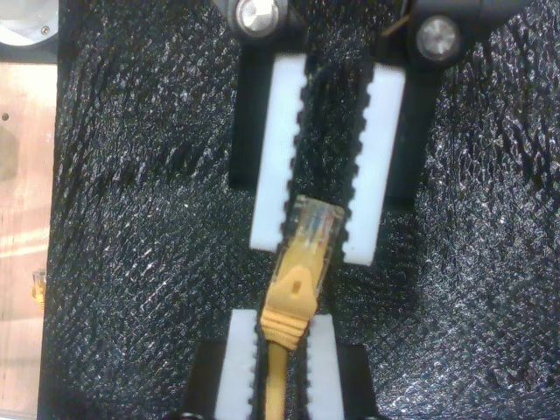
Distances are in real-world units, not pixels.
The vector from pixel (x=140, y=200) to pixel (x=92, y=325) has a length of 10.7 cm.
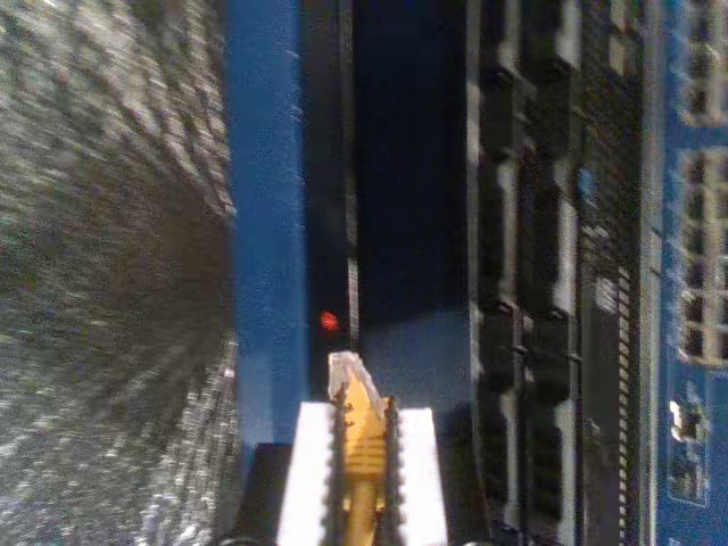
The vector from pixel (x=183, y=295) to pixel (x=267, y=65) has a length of 12.5 cm.
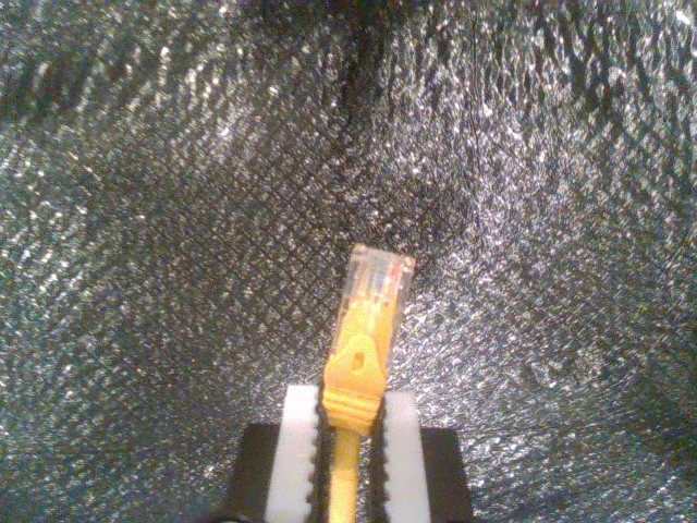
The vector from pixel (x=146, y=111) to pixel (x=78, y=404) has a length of 15.6 cm.
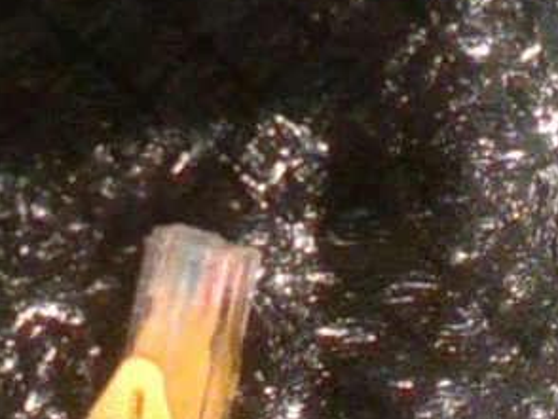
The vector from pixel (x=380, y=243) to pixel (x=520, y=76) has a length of 2.6 cm.
